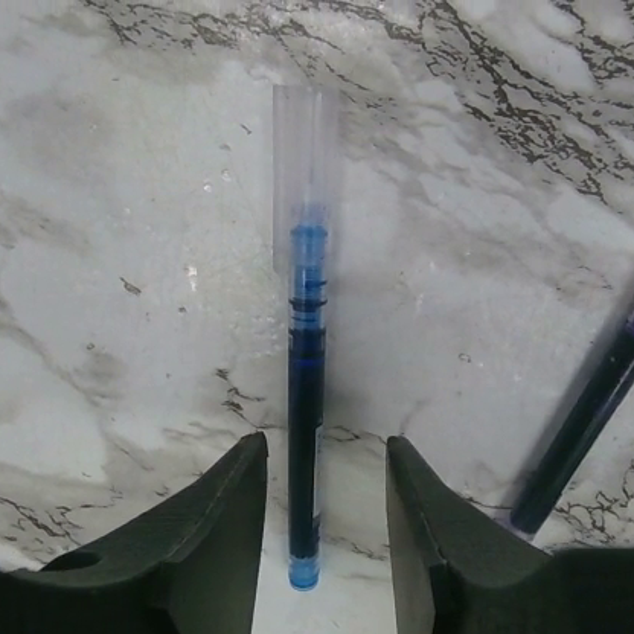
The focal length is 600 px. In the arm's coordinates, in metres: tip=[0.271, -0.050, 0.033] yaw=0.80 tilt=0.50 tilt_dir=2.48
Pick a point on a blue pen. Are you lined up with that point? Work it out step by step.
Blue pen: at (307, 110)
Where the gripper would land: (334, 413)
Error right in the picture ≈ -0.005 m
Error up in the picture ≈ 0.078 m
Picture right, in the arm's axes = (cos(yaw), sin(yaw)) = (cos(0.80), sin(0.80)) = (0.697, 0.717)
Picture up, in the arm's axes = (-sin(yaw), cos(yaw)) = (-0.717, 0.697)
Move = error right · picture right + error up · picture up = -0.005 · (0.697, 0.717) + 0.078 · (-0.717, 0.697) = (-0.059, 0.051) m
Goal = tip + move = (0.271, -0.050) + (-0.059, 0.051) = (0.212, 0.001) m
Distance to move = √((-0.059)² + 0.051²) = 0.078 m
Lined up (within 0.02 m)? 0.078 ≥ 0.02, so no
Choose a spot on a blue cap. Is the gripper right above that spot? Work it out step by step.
Blue cap: at (304, 570)
Where the gripper would land: (334, 413)
Error right in the picture ≈ -0.009 m
Error up in the picture ≈ -0.052 m
Picture right, in the arm's axes = (cos(yaw), sin(yaw)) = (cos(0.80), sin(0.80)) = (0.697, 0.717)
Picture up, in the arm's axes = (-sin(yaw), cos(yaw)) = (-0.717, 0.697)
Move = error right · picture right + error up · picture up = -0.009 · (0.697, 0.717) + (-0.052) · (-0.717, 0.697) = (0.031, -0.043) m
Goal = tip + move = (0.271, -0.050) + (0.031, -0.043) = (0.302, -0.093) m
Distance to move = √(0.031² + (-0.043)²) = 0.053 m
Lined up (within 0.02 m)? 0.053 ≥ 0.02, so no
